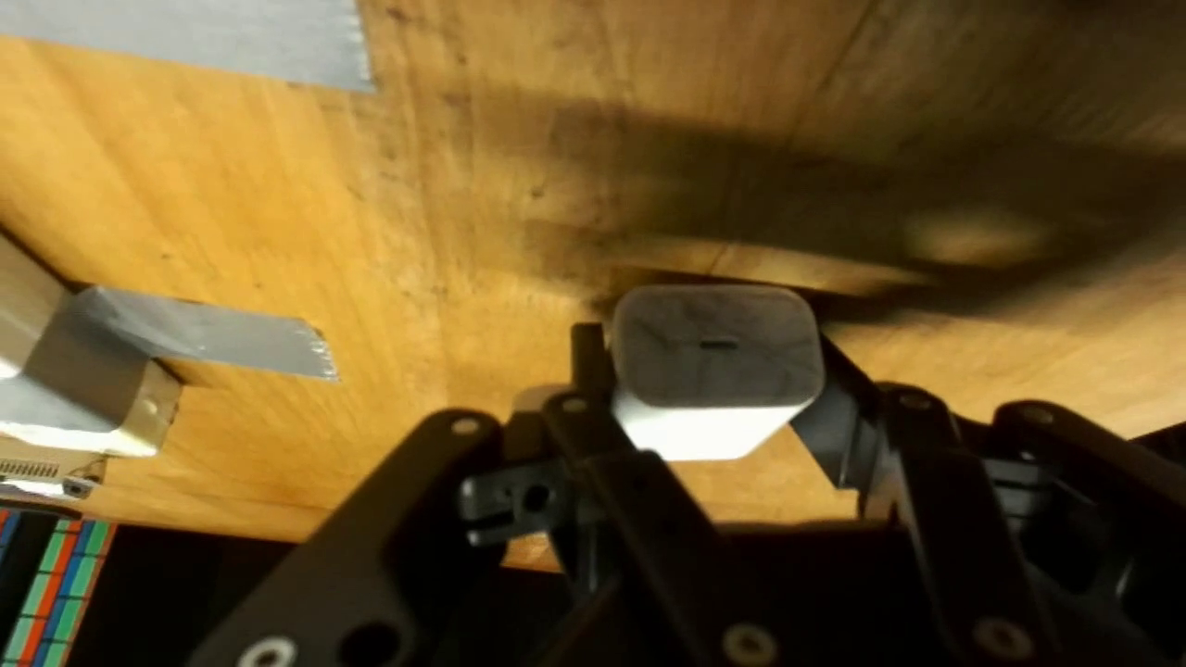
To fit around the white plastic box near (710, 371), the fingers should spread 4.3 cm.
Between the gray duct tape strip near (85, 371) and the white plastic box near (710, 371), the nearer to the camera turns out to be the white plastic box.
